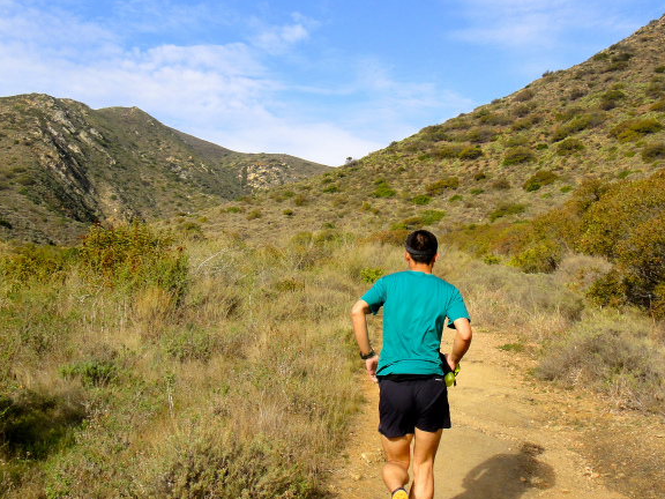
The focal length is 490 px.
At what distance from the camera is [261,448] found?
12.4 feet

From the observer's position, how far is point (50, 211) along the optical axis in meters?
43.1

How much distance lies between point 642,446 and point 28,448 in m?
5.44

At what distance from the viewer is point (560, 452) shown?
15.9 feet

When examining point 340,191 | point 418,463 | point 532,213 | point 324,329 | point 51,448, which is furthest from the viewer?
point 340,191

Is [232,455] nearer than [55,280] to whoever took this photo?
Yes

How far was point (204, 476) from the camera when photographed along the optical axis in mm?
3369

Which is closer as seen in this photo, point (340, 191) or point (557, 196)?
point (557, 196)

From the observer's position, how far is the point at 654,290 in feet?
25.2

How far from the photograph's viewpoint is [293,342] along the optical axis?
23.4ft

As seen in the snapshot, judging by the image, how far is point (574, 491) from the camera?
4.09 metres

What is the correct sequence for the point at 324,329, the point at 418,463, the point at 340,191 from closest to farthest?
the point at 418,463 < the point at 324,329 < the point at 340,191

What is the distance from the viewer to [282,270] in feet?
42.8

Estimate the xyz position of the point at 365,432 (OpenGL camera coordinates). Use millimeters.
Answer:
(368, -2021, -5437)

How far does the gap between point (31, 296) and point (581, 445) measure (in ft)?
24.4

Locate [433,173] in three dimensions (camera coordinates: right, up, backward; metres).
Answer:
(7.73, 5.80, -36.71)

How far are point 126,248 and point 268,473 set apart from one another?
21.2 feet

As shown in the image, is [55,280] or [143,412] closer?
[143,412]

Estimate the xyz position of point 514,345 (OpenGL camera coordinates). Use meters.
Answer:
(3.24, -1.71, -8.63)

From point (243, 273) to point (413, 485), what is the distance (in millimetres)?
8312

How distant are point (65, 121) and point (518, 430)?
249ft

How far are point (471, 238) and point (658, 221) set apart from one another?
14.4 m

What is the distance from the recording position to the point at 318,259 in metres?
15.5
